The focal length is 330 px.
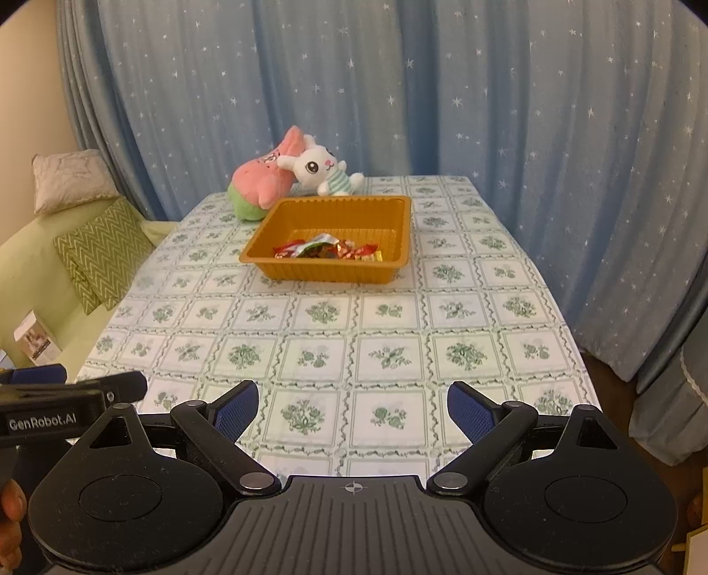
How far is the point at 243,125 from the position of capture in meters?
0.954

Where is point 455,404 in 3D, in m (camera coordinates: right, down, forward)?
(0.039, 0.037, 0.117)

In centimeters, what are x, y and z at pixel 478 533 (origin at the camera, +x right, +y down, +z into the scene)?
(2.0, 3.7, 4.2)

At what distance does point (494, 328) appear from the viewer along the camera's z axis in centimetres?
43.2

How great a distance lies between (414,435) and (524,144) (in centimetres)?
84.9

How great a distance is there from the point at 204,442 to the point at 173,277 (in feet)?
2.076

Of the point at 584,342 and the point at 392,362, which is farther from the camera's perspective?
the point at 584,342

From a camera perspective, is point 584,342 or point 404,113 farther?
point 584,342

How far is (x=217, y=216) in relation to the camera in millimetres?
784

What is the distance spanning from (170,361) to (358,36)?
859mm

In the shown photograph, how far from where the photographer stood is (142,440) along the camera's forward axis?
62 millimetres

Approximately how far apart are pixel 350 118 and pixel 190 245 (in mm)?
586

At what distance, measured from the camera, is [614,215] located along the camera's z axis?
775 mm

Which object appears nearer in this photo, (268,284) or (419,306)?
(419,306)

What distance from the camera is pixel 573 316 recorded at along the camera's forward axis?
1.063m

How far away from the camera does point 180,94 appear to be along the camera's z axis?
91.5 centimetres

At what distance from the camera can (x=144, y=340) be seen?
0.477 meters
